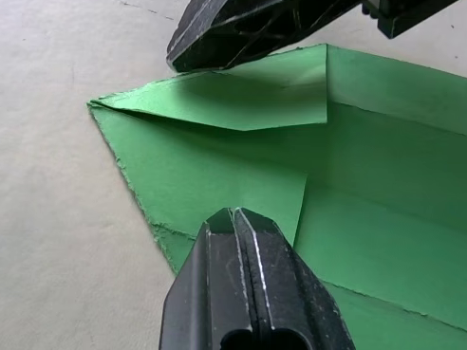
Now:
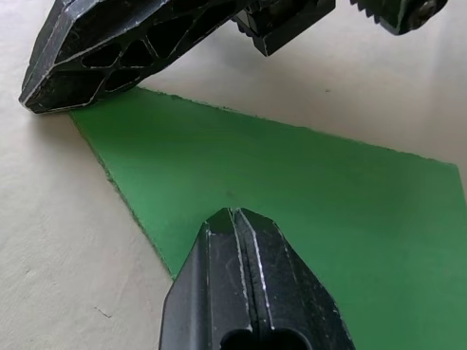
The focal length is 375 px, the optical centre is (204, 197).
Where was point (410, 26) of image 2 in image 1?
moved
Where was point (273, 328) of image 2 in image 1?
on the gripper
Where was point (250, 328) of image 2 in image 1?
on the gripper
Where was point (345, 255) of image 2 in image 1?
out of view
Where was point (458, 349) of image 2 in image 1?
out of view
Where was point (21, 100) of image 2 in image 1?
moved
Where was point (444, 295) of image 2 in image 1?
out of view
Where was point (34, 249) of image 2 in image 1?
out of view
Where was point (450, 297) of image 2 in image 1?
out of view
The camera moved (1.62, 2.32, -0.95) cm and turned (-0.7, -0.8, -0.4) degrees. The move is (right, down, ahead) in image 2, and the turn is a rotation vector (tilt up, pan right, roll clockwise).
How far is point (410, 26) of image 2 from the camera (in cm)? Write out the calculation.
In image 1: it moved, so can't triangulate
Estimated depth ≈ 8.6 cm
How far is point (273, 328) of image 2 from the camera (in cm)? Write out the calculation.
In image 1: it moves with the camera, so can't triangulate
Estimated depth ≈ 5.8 cm
